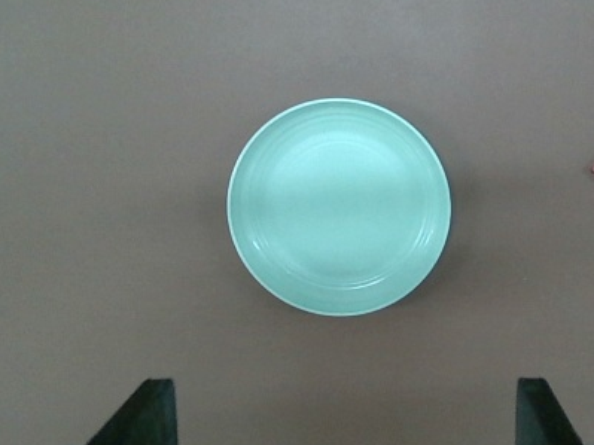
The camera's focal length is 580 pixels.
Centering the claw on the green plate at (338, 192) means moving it 3 centimeters left and 1 centimeter up.
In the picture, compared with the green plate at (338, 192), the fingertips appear lower.
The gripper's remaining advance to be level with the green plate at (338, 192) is 37 centimeters.
